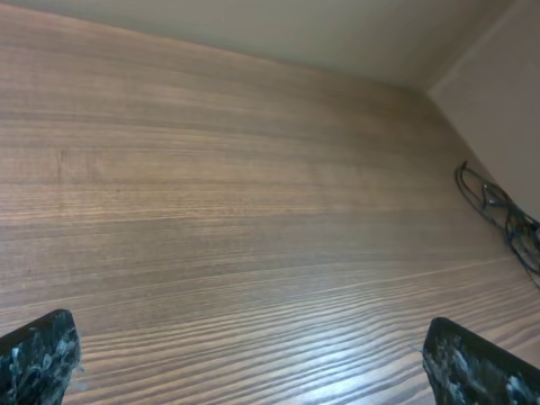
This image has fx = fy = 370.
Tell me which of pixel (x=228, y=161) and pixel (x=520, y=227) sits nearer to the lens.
Pixel (x=228, y=161).
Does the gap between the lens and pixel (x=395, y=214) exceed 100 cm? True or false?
False.
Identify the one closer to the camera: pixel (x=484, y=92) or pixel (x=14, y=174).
Pixel (x=14, y=174).
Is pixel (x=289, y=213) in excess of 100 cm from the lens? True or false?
False.
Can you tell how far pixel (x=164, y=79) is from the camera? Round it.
57 cm.
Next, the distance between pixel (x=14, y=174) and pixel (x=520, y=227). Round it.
95 cm.
